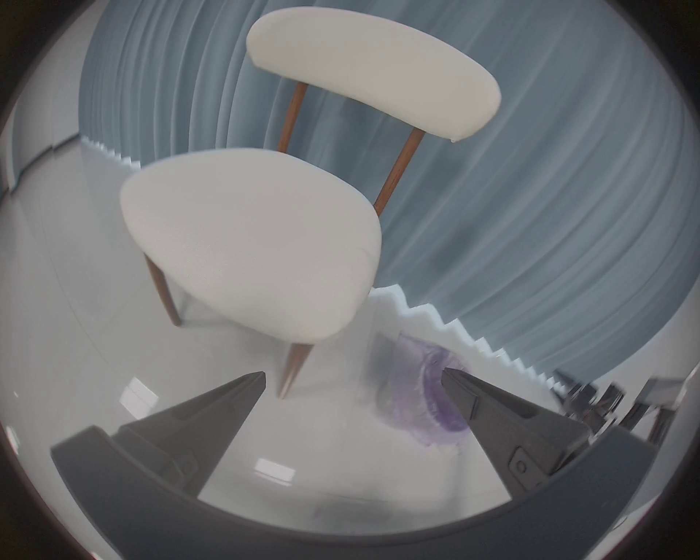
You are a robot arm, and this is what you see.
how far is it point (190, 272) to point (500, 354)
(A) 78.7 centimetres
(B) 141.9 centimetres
B
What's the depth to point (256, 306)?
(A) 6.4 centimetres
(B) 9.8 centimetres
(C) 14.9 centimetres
C
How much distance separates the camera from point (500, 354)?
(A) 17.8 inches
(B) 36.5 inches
B
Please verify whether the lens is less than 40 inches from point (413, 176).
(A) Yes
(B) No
A
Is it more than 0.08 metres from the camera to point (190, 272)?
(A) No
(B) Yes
B
